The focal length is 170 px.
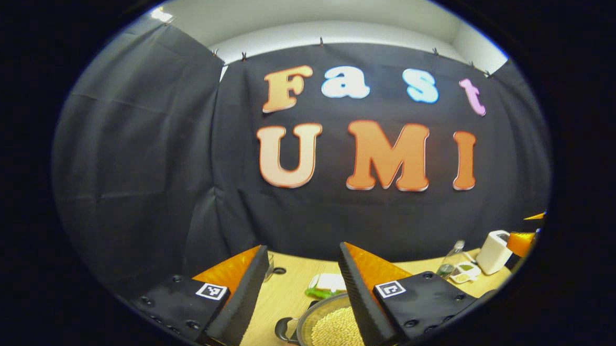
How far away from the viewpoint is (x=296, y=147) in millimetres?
670

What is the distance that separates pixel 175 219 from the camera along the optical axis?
0.507 m

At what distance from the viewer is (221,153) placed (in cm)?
76.8

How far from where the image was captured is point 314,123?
2.134 ft

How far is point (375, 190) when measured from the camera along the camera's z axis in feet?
1.910

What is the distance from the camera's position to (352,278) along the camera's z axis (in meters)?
0.086

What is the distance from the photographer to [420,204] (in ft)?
1.731

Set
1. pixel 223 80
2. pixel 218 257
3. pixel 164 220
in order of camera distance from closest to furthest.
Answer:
pixel 164 220 < pixel 218 257 < pixel 223 80

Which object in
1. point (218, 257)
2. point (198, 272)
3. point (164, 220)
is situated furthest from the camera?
point (218, 257)

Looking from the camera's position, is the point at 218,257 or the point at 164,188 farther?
the point at 218,257

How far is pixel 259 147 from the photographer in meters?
0.726

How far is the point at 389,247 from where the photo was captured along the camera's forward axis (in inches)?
22.26

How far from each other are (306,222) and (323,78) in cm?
72.8

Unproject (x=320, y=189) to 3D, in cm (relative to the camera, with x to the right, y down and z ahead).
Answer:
(4.8, 7.2, 64.3)

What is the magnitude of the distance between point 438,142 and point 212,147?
3.507ft

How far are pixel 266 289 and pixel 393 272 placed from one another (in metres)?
0.486

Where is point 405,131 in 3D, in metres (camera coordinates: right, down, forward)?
(0.379, -0.181, 0.544)

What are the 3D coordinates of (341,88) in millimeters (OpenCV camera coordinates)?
(151, -410, 619)

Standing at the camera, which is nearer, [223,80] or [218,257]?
[218,257]

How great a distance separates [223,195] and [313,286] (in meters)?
0.619

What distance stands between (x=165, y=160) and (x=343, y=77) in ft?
2.861

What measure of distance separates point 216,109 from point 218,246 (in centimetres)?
86.9

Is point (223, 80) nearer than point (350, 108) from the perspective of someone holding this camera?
No
